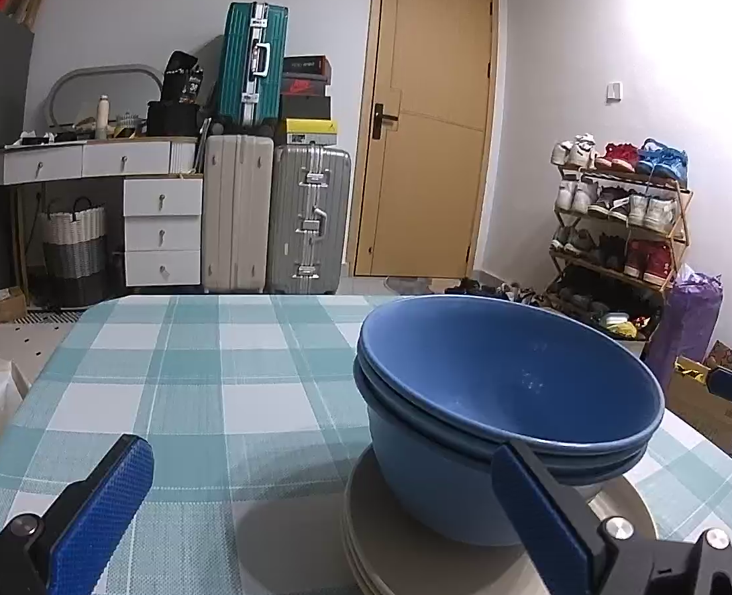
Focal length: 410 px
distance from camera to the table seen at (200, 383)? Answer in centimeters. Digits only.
41.9

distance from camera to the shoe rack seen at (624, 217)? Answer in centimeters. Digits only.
172.4

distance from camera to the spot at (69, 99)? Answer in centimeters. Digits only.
177.4

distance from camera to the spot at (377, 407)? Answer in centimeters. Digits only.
20.1

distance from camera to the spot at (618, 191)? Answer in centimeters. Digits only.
183.3

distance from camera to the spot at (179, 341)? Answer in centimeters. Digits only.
50.7

